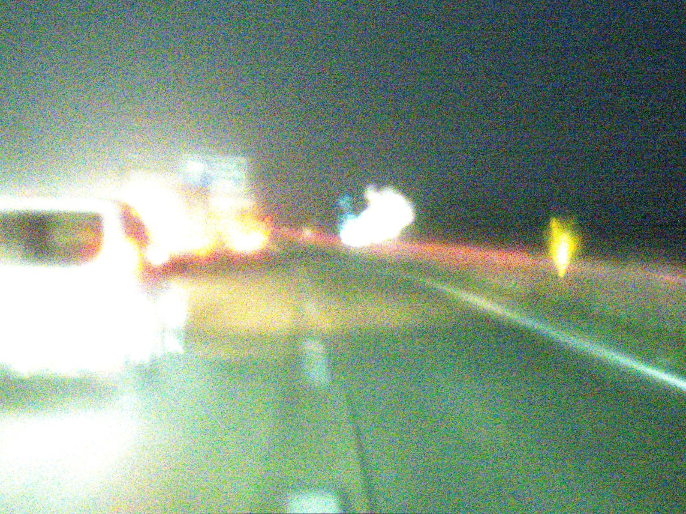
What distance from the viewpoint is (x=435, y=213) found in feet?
255

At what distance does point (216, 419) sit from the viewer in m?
11.8

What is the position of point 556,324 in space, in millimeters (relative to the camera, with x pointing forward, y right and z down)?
(23775, 3449, 1085)

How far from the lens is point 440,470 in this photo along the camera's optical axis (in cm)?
967

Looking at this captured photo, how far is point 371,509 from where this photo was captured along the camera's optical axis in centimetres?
807

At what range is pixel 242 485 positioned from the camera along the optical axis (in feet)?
29.2

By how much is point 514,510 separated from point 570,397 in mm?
6039

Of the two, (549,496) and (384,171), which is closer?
(549,496)

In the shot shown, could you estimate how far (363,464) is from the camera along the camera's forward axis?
9730 millimetres

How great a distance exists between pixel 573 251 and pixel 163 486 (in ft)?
63.0

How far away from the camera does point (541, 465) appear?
9.57 metres

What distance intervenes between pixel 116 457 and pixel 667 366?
26.8ft

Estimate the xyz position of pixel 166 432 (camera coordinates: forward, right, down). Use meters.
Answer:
(11.09, -1.33, 1.32)

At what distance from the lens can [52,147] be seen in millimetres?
76721

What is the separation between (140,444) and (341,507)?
8.50 feet

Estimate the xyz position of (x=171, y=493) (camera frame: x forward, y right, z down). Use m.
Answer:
(8.40, -0.98, 1.35)

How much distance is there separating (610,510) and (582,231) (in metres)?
19.2

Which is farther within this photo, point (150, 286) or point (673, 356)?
point (673, 356)

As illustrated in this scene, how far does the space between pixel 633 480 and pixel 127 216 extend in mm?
4979

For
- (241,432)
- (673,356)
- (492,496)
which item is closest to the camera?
(492,496)

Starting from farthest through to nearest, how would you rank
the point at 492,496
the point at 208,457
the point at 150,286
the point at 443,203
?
1. the point at 443,203
2. the point at 150,286
3. the point at 208,457
4. the point at 492,496

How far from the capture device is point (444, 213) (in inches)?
3059

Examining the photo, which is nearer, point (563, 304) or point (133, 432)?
point (133, 432)
